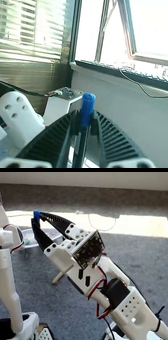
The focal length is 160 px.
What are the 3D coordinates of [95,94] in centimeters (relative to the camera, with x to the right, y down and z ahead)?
(4.8, 4.4, 66.8)

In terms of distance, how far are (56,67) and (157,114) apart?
1.662 feet

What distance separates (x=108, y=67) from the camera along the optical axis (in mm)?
571

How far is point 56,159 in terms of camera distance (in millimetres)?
79

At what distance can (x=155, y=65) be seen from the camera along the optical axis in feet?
3.047

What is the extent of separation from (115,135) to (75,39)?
2.360 feet

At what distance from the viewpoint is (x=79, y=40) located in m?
0.798

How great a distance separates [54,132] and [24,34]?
0.643m

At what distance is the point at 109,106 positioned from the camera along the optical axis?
612 millimetres

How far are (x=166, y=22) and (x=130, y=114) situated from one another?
1.875 ft

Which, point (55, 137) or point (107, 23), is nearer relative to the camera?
point (55, 137)

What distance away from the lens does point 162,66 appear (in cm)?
89.9

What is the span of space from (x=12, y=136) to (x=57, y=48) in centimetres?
64.7

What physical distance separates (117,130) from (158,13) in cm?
90.1

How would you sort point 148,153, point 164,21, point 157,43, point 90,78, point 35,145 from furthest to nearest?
point 157,43
point 164,21
point 90,78
point 148,153
point 35,145

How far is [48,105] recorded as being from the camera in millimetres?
215

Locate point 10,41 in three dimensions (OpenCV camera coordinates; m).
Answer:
(-0.286, -0.166, 0.633)

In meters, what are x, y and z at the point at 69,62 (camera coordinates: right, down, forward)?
(-0.074, -0.106, 0.795)

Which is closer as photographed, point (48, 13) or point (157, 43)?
point (48, 13)

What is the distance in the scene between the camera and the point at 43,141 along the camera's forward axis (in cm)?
9.2

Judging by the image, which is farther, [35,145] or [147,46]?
[147,46]

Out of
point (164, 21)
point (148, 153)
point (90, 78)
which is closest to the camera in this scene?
point (148, 153)

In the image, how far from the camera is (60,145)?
3.53 inches
